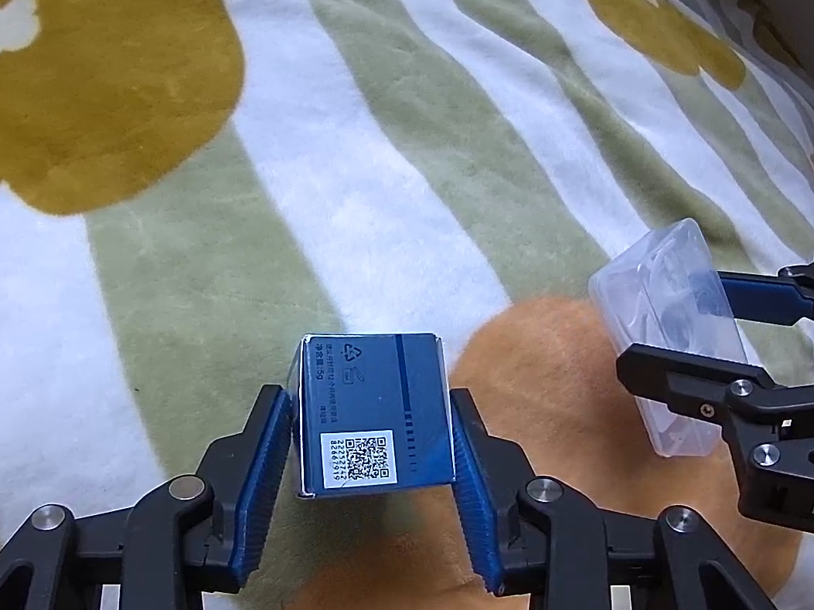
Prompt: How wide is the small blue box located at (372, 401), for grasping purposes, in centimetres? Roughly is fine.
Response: Approximately 3 cm.

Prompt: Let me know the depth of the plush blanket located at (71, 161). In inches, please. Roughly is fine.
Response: Approximately 7 in.

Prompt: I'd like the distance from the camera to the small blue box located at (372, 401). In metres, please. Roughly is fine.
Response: Approximately 0.10 m.

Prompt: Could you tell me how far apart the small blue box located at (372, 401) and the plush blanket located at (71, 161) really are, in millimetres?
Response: Approximately 160 mm.

